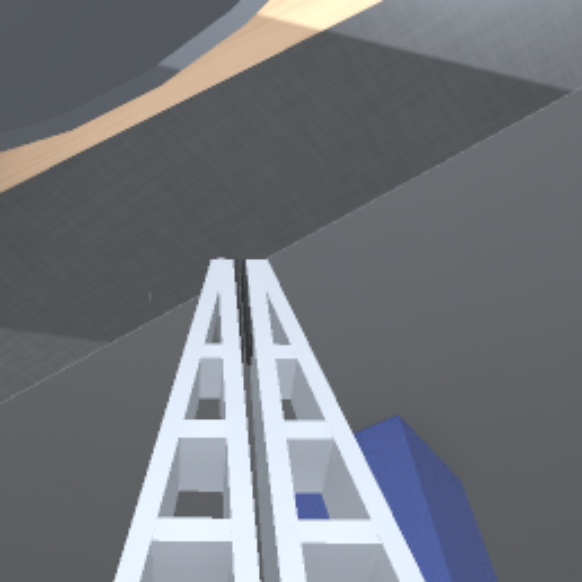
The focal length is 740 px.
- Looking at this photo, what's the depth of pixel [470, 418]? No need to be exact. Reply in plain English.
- Along the camera's viewing axis, pixel [470, 418] is 5 ft out.
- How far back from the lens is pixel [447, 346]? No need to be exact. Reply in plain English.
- Relative to the camera, pixel [447, 346] sits at a depth of 5 ft.
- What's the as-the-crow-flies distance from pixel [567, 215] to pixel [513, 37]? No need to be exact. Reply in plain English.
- Taking depth into account, pixel [567, 215] and pixel [513, 37] are 4 ft apart.
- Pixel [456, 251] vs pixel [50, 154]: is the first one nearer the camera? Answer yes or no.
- No.
